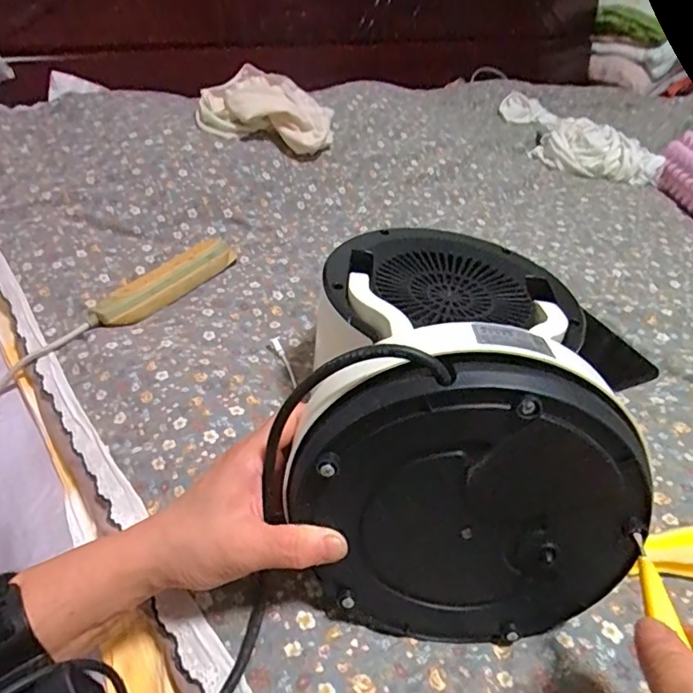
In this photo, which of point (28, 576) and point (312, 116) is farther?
point (312, 116)

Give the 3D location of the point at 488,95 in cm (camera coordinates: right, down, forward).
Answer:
(35.6, -62.8, 132.4)

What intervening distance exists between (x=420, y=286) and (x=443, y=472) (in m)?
0.202

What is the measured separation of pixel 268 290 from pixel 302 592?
1.201 feet

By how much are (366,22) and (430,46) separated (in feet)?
0.971

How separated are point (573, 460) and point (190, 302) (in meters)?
0.453

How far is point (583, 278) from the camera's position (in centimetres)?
67.1

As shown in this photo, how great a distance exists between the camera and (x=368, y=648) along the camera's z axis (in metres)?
0.324

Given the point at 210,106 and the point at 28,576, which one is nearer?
the point at 28,576

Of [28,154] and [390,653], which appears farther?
[28,154]

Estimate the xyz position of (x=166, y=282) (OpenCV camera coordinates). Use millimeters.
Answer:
(-202, -71, 594)

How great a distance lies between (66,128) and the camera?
0.826 metres

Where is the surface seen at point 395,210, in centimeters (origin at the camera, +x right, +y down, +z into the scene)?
(7.6, -21.0, 81.5)

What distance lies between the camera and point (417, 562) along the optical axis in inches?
11.91

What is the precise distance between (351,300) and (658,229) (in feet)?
2.203

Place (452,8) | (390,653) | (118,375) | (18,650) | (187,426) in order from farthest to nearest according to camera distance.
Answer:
(452,8) → (118,375) → (187,426) → (390,653) → (18,650)

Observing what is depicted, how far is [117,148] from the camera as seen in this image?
30.27 inches

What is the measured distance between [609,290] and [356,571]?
1.695ft

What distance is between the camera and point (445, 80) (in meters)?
1.569

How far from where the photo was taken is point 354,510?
28.4cm

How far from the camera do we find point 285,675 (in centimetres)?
30.7

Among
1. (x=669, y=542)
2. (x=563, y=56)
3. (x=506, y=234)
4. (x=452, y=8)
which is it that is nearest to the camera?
(x=669, y=542)

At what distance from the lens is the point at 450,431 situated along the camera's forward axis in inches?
10.08
